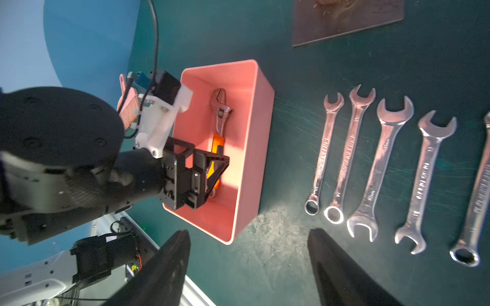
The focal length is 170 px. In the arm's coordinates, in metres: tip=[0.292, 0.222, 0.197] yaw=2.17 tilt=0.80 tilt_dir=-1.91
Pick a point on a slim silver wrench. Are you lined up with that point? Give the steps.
Slim silver wrench: pixel (312, 205)
Spot straight below the gripper: (313, 204)
Gap right in the image ≈ -0.001 m
Gap up in the image ≈ -0.002 m
Image right, in the arm's axes = (cos(yaw), sin(yaw)) = (cos(2.17), sin(2.17)) = (-0.564, 0.826)
Image up, in the arm's axes = (-sin(yaw), cos(yaw)) = (-0.826, -0.564)
Move = gap right * image right + gap up * image up = -0.001 * (-0.564, 0.826) + (-0.002) * (-0.826, -0.564) = (0.002, 0.000) m
Goal = tip + move = (0.292, 0.222) + (0.002, 0.000) = (0.294, 0.222) m
Length of the move = sqrt(0.002^2 + 0.000^2) = 0.002 m
Lined up (within 0.02 m)? 0.002 < 0.02, so yes
